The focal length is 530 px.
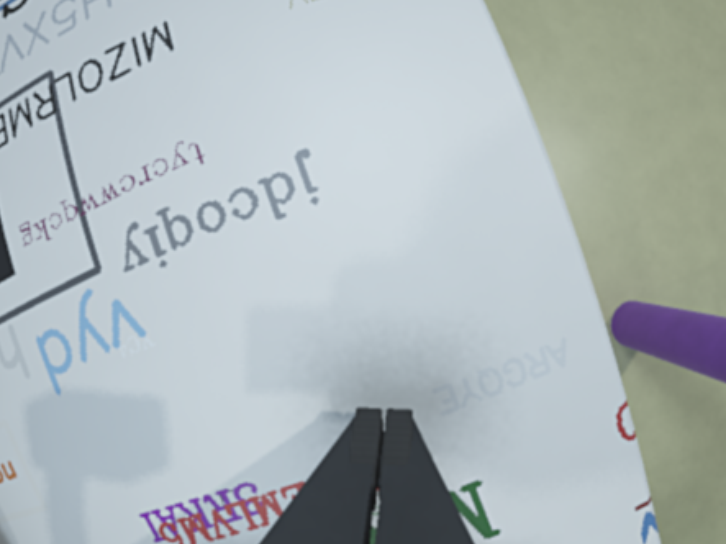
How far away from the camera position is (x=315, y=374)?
0.151 m

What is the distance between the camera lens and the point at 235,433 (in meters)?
0.152

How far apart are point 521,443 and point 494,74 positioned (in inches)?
4.42

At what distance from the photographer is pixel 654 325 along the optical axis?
2.434 feet

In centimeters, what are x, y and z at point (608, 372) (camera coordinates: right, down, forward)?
(7.5, 3.1, 14.8)

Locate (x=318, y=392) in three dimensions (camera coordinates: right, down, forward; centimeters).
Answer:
(-1.3, 3.5, 15.1)

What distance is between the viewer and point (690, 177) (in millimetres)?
891

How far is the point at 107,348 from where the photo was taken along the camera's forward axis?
0.152 m

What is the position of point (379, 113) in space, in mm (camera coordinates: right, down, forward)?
(4, -46, 148)

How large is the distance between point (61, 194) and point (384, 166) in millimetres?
104

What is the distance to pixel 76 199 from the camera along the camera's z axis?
151mm

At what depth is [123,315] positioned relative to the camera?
152mm

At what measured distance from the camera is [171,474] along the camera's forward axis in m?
0.153

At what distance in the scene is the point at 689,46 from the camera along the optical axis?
88.2 cm
